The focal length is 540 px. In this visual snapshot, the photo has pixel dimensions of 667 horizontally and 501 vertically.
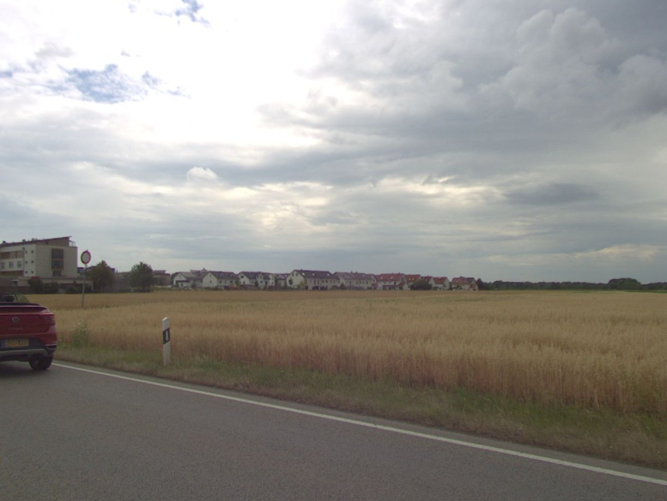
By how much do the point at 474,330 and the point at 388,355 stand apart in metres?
2.32

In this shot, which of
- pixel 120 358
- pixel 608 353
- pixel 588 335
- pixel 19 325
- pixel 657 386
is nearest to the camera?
pixel 657 386

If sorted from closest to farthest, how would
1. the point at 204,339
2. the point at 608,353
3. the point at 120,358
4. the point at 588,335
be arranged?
the point at 608,353 < the point at 588,335 < the point at 120,358 < the point at 204,339

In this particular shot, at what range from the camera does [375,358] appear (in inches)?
366

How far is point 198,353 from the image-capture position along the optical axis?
1066cm

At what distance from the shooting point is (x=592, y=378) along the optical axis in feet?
22.8

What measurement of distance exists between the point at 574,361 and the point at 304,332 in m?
5.76

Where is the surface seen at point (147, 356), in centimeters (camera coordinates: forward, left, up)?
(1087, 385, -212)

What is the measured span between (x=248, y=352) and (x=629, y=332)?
697 centimetres

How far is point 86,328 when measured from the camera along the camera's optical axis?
27.3 feet

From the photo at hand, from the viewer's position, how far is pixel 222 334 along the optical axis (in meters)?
11.4

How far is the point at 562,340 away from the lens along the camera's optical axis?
28.7ft

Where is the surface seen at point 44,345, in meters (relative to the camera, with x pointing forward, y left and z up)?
(7.61, 4.24, -1.34)

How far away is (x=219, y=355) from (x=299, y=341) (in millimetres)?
2038

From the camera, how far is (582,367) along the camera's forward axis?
22.9 ft

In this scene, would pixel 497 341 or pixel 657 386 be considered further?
pixel 497 341

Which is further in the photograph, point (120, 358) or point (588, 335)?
point (120, 358)

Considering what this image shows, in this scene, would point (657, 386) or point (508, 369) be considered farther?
point (508, 369)

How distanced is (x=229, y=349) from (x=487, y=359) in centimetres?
538

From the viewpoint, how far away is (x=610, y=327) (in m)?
10.4

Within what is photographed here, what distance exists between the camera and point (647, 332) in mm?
9614

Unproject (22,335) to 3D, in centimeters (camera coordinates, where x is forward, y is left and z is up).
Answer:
(744, 448, -118)

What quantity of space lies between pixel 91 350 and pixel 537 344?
706cm
